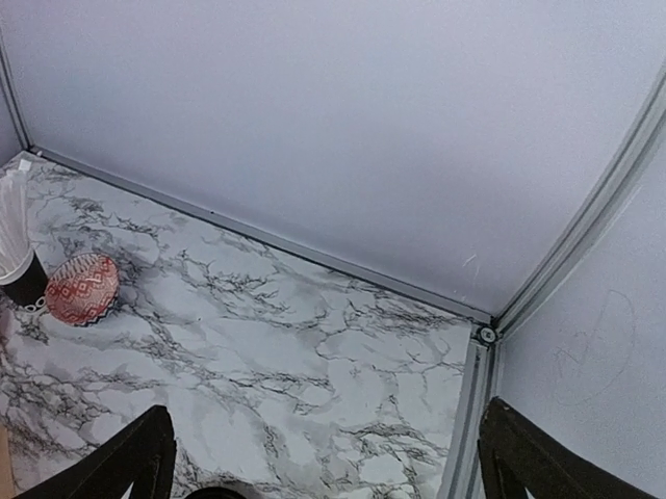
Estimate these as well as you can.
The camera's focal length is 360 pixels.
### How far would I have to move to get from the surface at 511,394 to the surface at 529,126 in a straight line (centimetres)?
about 35.3cm

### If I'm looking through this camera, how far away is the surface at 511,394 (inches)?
about 16.8in

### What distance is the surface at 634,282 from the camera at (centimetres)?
about 26.4cm

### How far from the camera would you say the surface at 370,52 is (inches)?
about 13.9in

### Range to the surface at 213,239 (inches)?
about 22.5in

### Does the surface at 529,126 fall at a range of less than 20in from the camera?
yep

